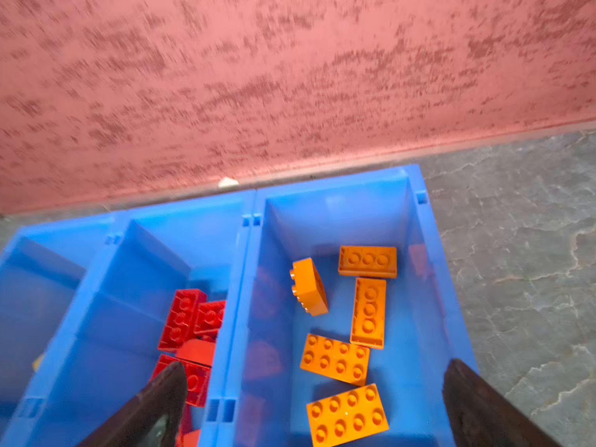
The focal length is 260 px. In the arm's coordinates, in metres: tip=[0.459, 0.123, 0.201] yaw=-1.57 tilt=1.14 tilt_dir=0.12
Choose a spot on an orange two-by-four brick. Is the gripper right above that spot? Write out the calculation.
Orange two-by-four brick: at (345, 417)
Going straight down, the gripper lands at: (357, 414)
Error right in the image ~ -0.011 m
Error up in the image ~ -0.002 m
Image right, in the arm's axes = (cos(yaw), sin(yaw)) = (cos(-1.57), sin(-1.57)) = (0.001, -1.000)
Image up, in the arm's axes = (-sin(yaw), cos(yaw)) = (1.000, 0.001)
Move = error right * image right + error up * image up = -0.011 * (0.001, -1.000) + (-0.002) * (1.000, 0.001) = (-0.002, 0.011) m
Goal = tip + move = (0.459, 0.123) + (-0.002, 0.011) = (0.457, 0.134) m
Length of the move = sqrt((-0.002)**2 + 0.011**2) = 0.011 m
Lined up (within 0.02 m)? 0.011 < 0.02, so yes
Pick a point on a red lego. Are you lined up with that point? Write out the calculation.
Red lego: at (184, 311)
Going straight down, the gripper lands at: (357, 414)
Error right in the image ~ -0.191 m
Error up in the image ~ 0.098 m
Image right, in the arm's axes = (cos(yaw), sin(yaw)) = (cos(-1.57), sin(-1.57)) = (0.001, -1.000)
Image up, in the arm's axes = (-sin(yaw), cos(yaw)) = (1.000, 0.001)
Move = error right * image right + error up * image up = -0.191 * (0.001, -1.000) + 0.098 * (1.000, 0.001) = (0.098, 0.191) m
Goal = tip + move = (0.459, 0.123) + (0.098, 0.191) = (0.557, 0.314) m
Length of the move = sqrt(0.098**2 + 0.191**2) = 0.215 m
Lined up (within 0.02 m)? 0.215 >= 0.02, so no
